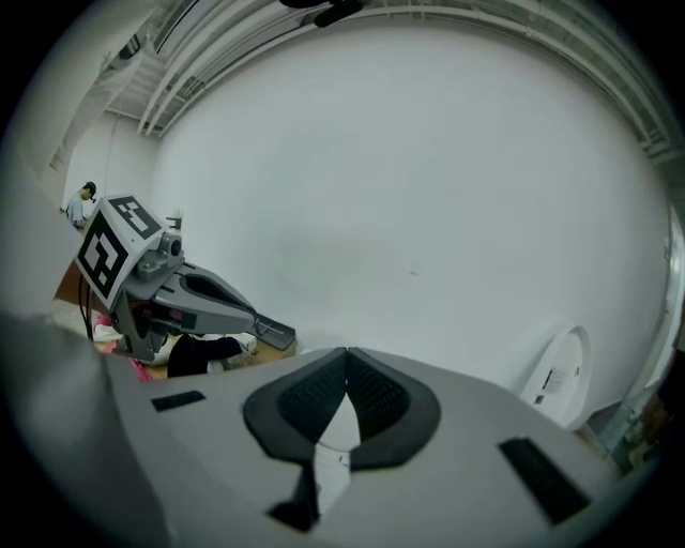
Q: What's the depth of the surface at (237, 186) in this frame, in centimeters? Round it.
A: about 72 cm
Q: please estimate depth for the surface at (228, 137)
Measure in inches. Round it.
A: about 29 in
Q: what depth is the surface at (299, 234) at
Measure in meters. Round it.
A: about 0.62 m
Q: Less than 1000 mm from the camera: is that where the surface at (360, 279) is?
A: yes
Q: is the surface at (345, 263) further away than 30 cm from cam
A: yes
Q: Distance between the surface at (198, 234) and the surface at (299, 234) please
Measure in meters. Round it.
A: about 0.87 m
